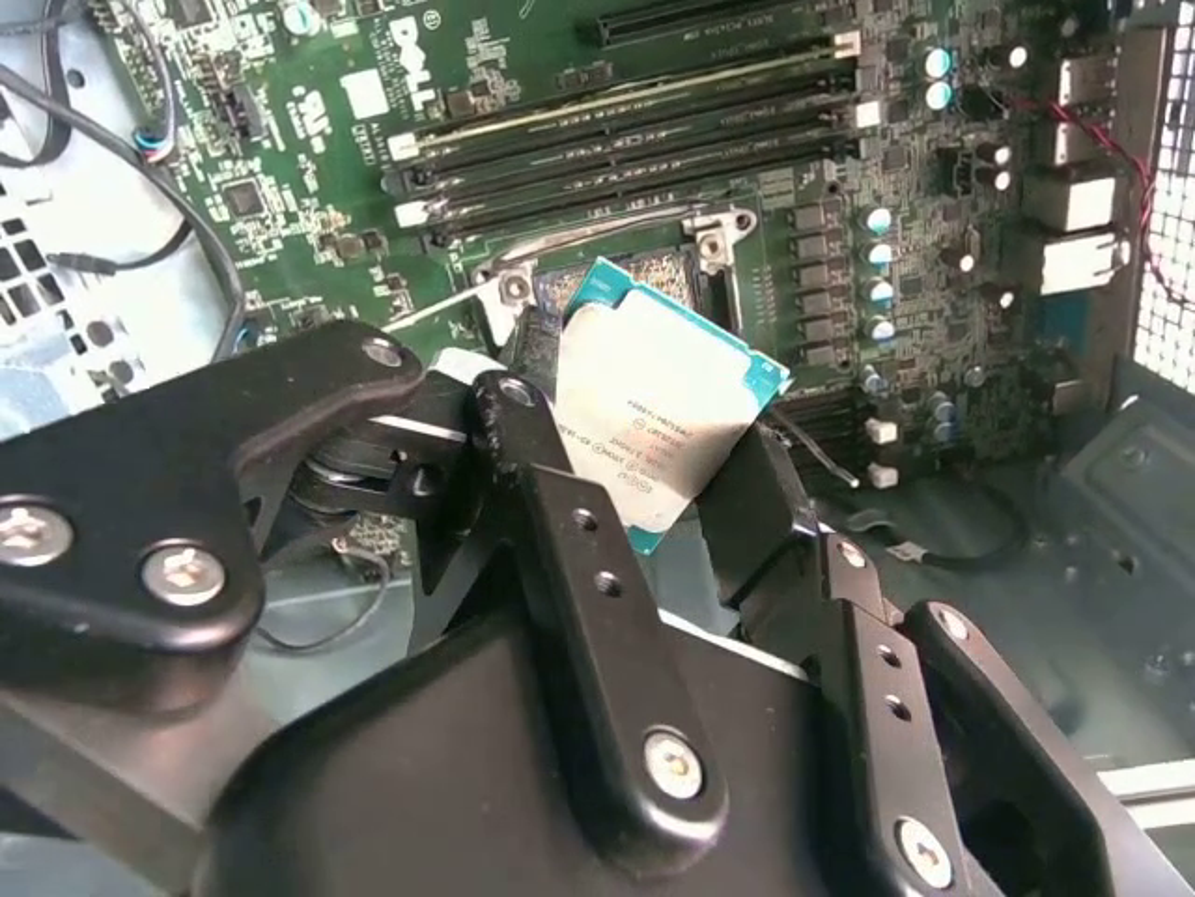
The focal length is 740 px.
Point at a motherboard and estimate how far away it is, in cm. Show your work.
Position in the image: (811, 169)
Edge pixels: (228, 243), (1115, 243)
Apparent size = 1115 − 228 = 887 px
Physical size ≈ 30.0 cm
Distance = focal length × physical size / apparent size = 740 × 30.0 / 887 = 25.0 cm
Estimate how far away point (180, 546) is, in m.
0.063
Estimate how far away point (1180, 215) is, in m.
0.211
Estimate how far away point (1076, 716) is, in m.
0.194
